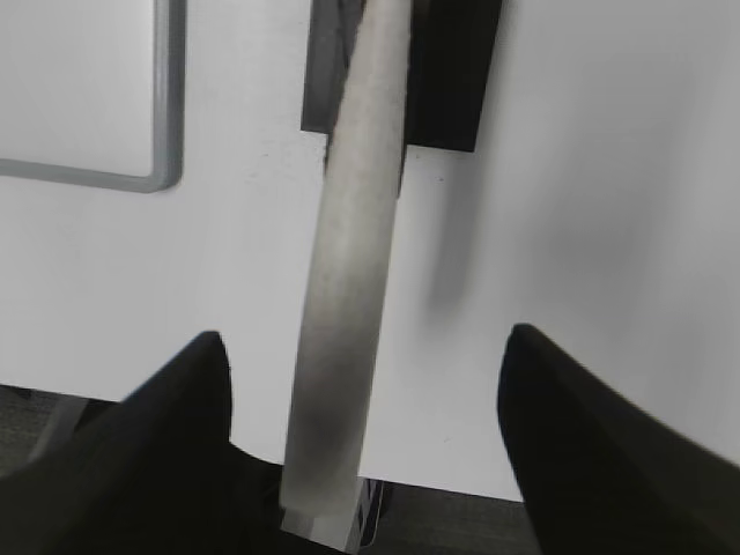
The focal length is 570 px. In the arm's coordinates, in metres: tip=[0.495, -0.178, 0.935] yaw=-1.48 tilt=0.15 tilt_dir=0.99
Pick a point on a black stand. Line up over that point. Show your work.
Black stand: pixel (451, 69)
Spot straight below the gripper: (370, 357)
Offset right in the picture ≈ 0.021 m
Offset up in the picture ≈ 0.060 m
Picture right, in the arm's axes = (cos(yaw), sin(yaw)) = (cos(-1.48), sin(-1.48)) = (0.091, -0.996)
Picture up, in the arm's axes = (-sin(yaw), cos(yaw)) = (0.996, 0.091)
Move = offset right · picture right + offset up · picture up = 0.021 · (0.091, -0.996) + 0.060 · (0.996, 0.091) = (0.062, -0.015) m
Target = tip + move = (0.495, -0.178) + (0.062, -0.015) = (0.557, -0.193) m
Distance to move = √(0.062² + (-0.015)²) = 0.064 m
Lined up already (within 0.02 m)? 0.064 ≥ 0.02, so no
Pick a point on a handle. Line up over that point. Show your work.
Handle: pixel (347, 267)
Spot straight below the gripper: (370, 357)
Offset right in the picture ≈ -0.005 m
Offset up in the picture ≈ 0.021 m
Picture right, in the arm's axes = (cos(yaw), sin(yaw)) = (cos(-1.48), sin(-1.48)) = (0.091, -0.996)
Picture up, in the arm's axes = (-sin(yaw), cos(yaw)) = (0.996, 0.091)
Move = offset right · picture right + offset up · picture up = -0.005 · (0.091, -0.996) + 0.021 · (0.996, 0.091) = (0.020, 0.007) m
Target = tip + move = (0.495, -0.178) + (0.020, 0.007) = (0.515, -0.171) m
Distance to move = √(0.020² + 0.007²) = 0.021 m
Lined up already (within 0.02 m)? 0.021 ≥ 0.02, so no
